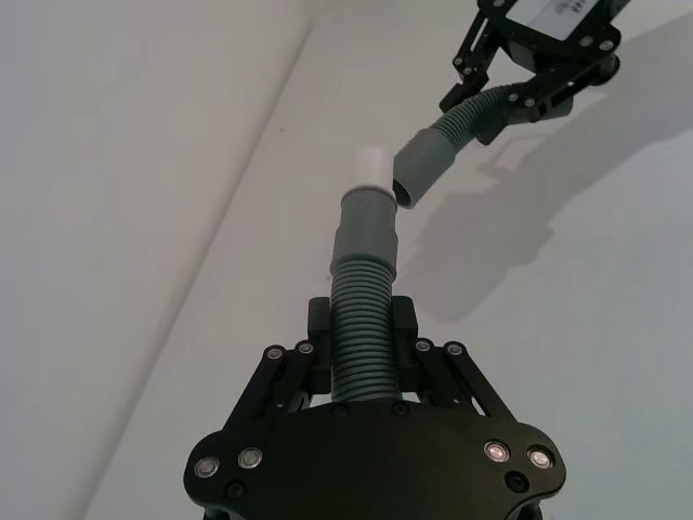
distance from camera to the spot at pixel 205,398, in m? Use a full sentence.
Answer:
The spot at pixel 205,398 appears at a camera distance of 0.281 meters.
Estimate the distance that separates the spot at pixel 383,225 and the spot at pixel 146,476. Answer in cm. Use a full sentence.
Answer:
The real-world distance between the spot at pixel 383,225 and the spot at pixel 146,476 is approximately 21.5 centimeters.
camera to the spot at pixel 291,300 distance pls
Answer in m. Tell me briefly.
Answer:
The spot at pixel 291,300 sits 0.321 meters from the camera.
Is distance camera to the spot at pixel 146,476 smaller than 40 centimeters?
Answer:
yes
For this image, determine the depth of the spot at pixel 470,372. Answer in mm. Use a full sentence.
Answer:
Measured from the camera, the spot at pixel 470,372 is 125 millimeters away.
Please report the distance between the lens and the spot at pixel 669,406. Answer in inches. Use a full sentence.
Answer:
The distance from the camera to the spot at pixel 669,406 is 8.1 inches.
